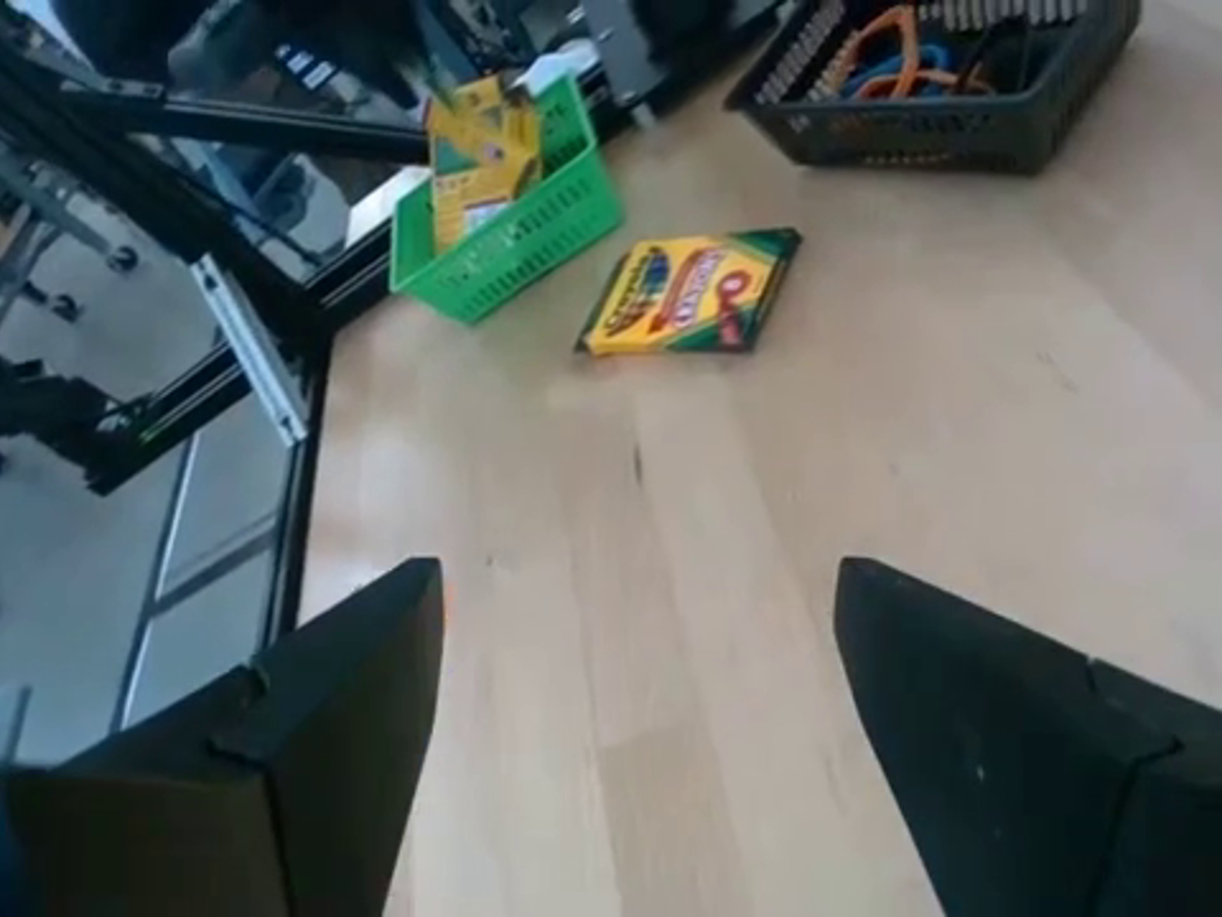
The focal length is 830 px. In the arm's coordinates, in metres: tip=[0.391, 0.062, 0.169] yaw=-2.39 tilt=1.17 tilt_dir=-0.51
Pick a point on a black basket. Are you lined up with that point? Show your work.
Black basket: at (945, 131)
Spot straight below the gripper: (1000, 887)
Error right in the image ≈ 0.073 m (measured in the arm's xy plane; from this camera angle, the point appears left of the landing spot)
Error up in the image ≈ 0.266 m
Image right, in the arm's axes = (cos(yaw), sin(yaw)) = (cos(-2.39), sin(-2.39)) = (-0.731, -0.683)
Image up, in the arm's axes = (-sin(yaw), cos(yaw)) = (0.683, -0.731)
Move = error right * image right + error up * image up = 0.073 * (-0.731, -0.683) + 0.266 * (0.683, -0.731) = (0.128, -0.244) m
Goal = tip + move = (0.391, 0.062) + (0.128, -0.244) = (0.519, -0.182) m
Distance to move = sqrt(0.128^2 + (-0.244)^2) = 0.276 m
Lined up (within 0.02 m)? 0.276 >= 0.02, so no
